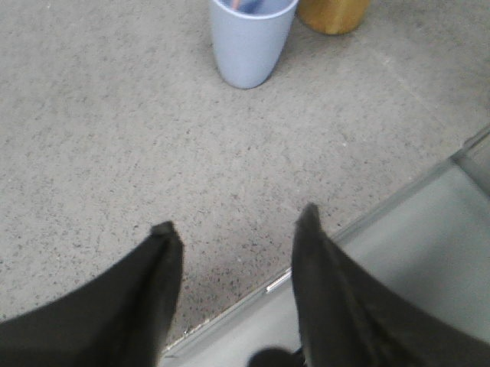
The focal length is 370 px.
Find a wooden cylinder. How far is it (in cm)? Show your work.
Position in the image: (331, 17)
Edge pixels: (298, 17), (362, 17)
Apparent size = 362 - 298 = 64 px
True size ≈ 7.2 cm
Distance from the camera = focal length * true size / apparent size = 370 * 7.2 / 64 = 41.6 cm
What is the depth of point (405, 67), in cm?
42.9
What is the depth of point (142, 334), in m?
0.081
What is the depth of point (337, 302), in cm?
8.5
